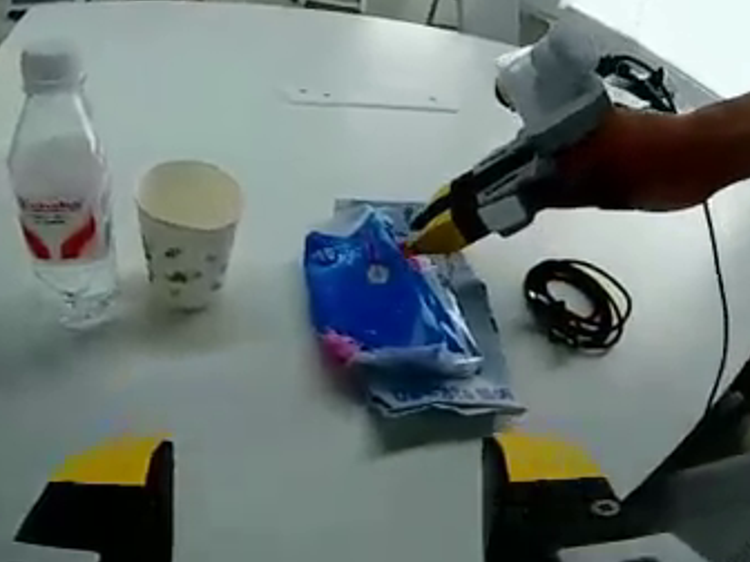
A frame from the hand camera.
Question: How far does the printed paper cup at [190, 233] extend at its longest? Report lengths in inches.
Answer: 3.8 in end to end.

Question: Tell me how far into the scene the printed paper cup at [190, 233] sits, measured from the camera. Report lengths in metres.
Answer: That's 0.254 m.

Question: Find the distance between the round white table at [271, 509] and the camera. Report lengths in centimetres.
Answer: I'd say 21.6 cm.

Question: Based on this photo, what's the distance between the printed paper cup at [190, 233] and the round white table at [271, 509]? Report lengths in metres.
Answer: approx 0.157 m

